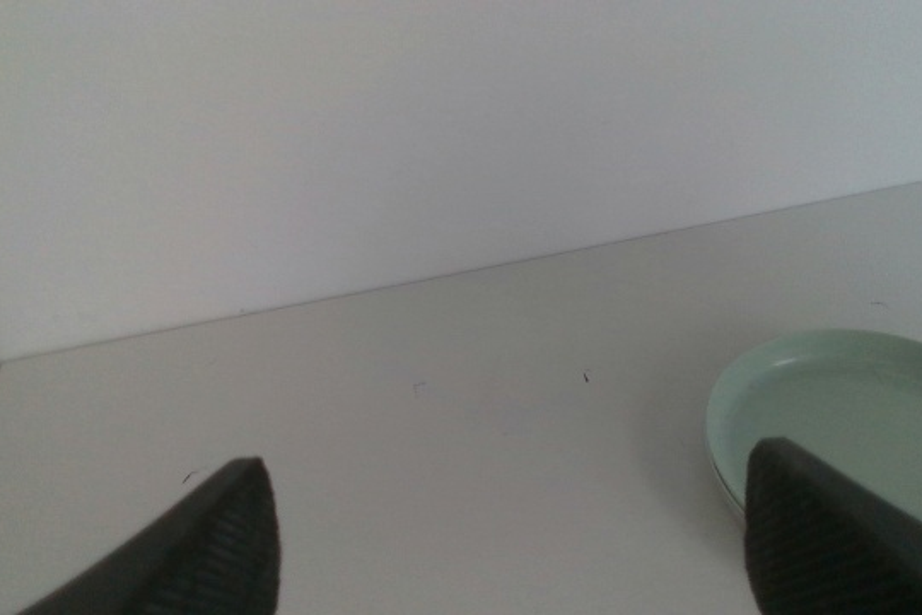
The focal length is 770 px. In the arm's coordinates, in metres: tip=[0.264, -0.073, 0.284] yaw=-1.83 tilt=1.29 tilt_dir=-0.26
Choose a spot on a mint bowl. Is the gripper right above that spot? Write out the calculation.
Mint bowl: at (876, 429)
Going straight down, the gripper lands: below the picture
Gap right in the picture ≈ 0.238 m
Gap up in the picture ≈ 0.267 m
Picture right, in the arm's axes = (cos(yaw), sin(yaw)) = (cos(-1.83), sin(-1.83)) = (-0.256, -0.967)
Picture up, in the arm's axes = (-sin(yaw), cos(yaw)) = (0.967, -0.256)
Move = gap right * picture right + gap up * picture up = 0.238 * (-0.256, -0.967) + 0.267 * (0.967, -0.256) = (0.197, -0.298) m
New position = tip + move = (0.264, -0.073) + (0.197, -0.298) = (0.461, -0.371) m
Distance to move = sqrt(0.197^2 + (-0.298)^2) = 0.357 m
Lined up (within 0.02 m)? 0.357 >= 0.02, so no
